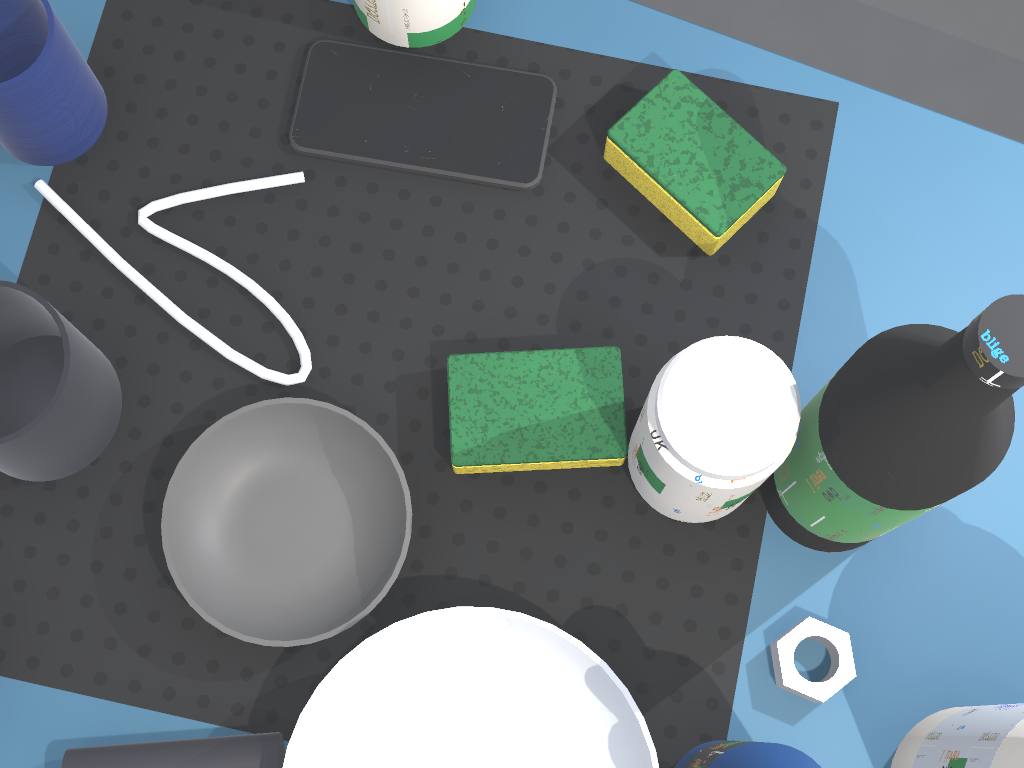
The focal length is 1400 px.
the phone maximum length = 0.149 m
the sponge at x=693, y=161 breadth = 0.064 m
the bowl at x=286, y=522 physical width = 0.132 m
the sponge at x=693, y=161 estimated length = 0.091 m
